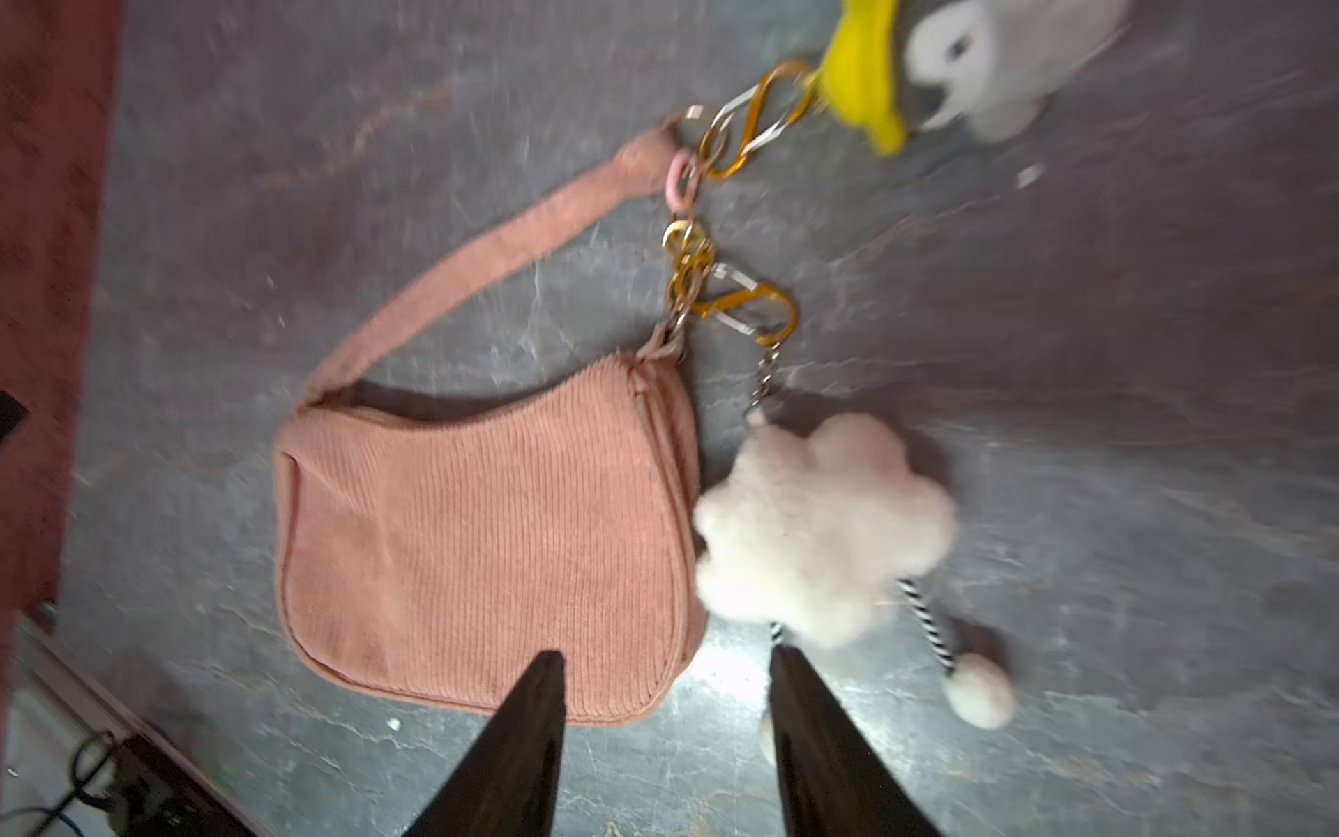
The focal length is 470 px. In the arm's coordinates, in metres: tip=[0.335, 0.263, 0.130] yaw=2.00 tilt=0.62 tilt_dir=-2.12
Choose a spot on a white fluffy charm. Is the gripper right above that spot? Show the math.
White fluffy charm: pixel (819, 529)
Spot straight below the gripper: (745, 571)
Error right in the picture ~ 0.025 m
Error up in the picture ~ 0.016 m
Picture right, in the arm's axes = (cos(yaw), sin(yaw)) = (cos(2.00), sin(2.00)) = (-0.416, 0.909)
Picture up, in the arm's axes = (-sin(yaw), cos(yaw)) = (-0.909, -0.416)
Move = error right * picture right + error up * picture up = 0.025 * (-0.416, 0.909) + 0.016 * (-0.909, -0.416) = (-0.025, 0.016) m
Target = tip + move = (0.335, 0.263) + (-0.025, 0.016) = (0.310, 0.279) m
Distance to move = sqrt((-0.025)**2 + 0.016**2) = 0.030 m
Lined up (within 0.02 m)? 0.030 >= 0.02, so no
